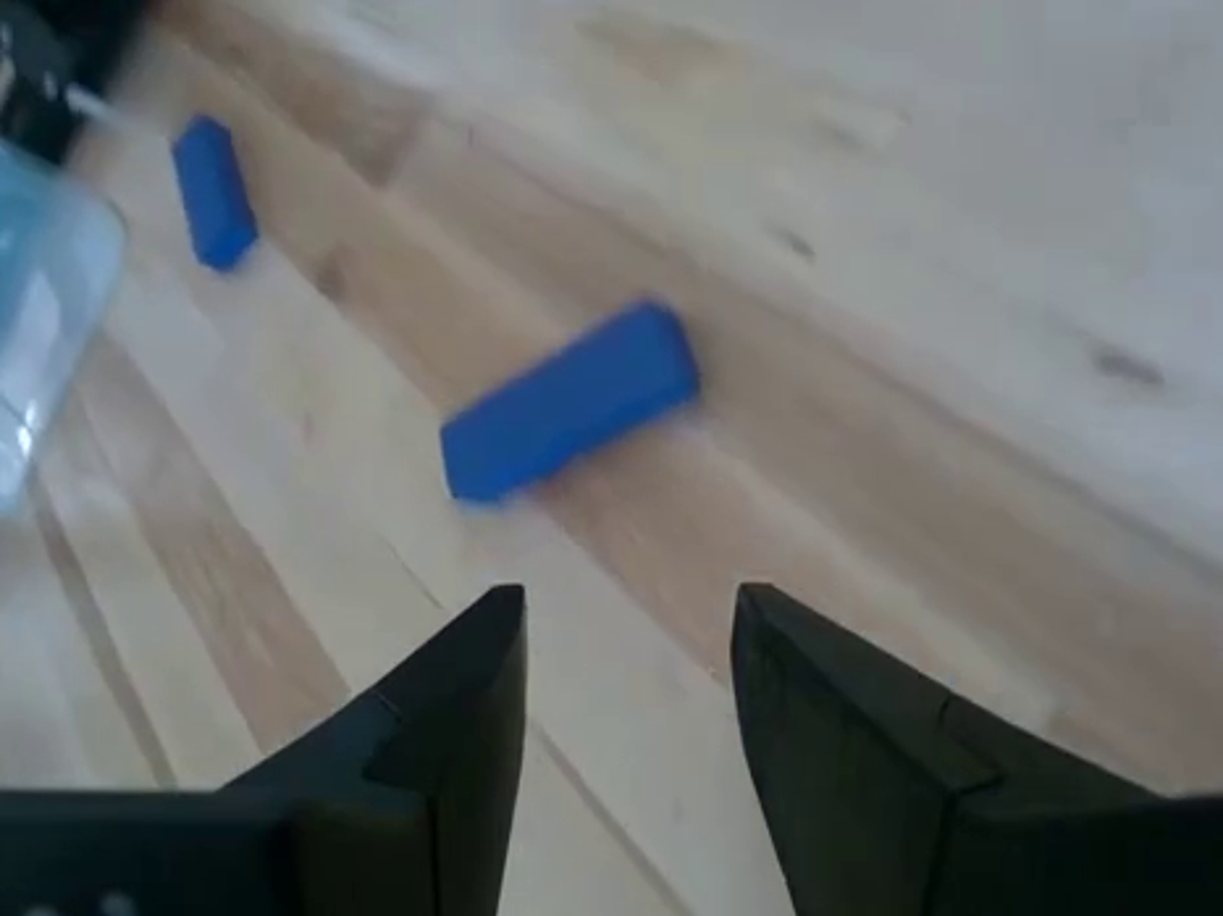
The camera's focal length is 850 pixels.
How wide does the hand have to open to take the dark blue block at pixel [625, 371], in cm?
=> 2.7cm, roughly.
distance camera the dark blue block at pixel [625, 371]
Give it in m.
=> The camera is 0.213m from the dark blue block at pixel [625, 371].
